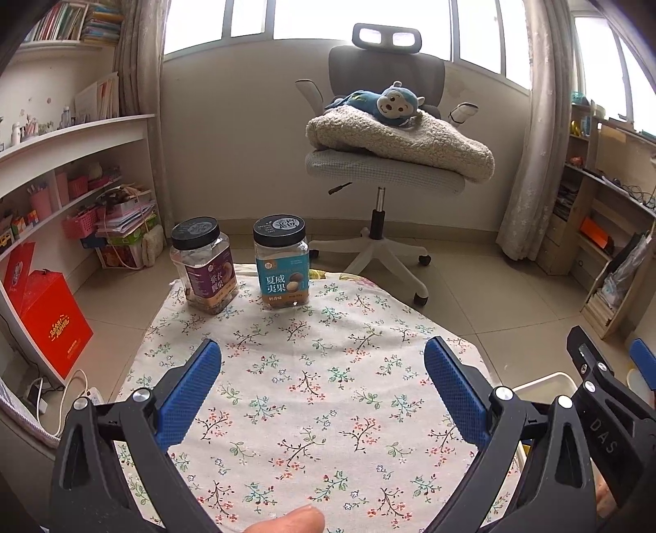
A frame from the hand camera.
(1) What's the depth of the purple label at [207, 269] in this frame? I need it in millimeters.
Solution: 406 mm
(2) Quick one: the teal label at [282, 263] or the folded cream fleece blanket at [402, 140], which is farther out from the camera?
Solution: The folded cream fleece blanket
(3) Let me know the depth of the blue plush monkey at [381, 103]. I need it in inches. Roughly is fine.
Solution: 23 in
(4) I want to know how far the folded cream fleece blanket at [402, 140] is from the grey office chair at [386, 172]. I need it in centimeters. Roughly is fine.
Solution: 10 cm
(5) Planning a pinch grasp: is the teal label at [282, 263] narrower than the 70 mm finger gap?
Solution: No
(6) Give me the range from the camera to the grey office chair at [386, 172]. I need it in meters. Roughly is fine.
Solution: 0.61 m
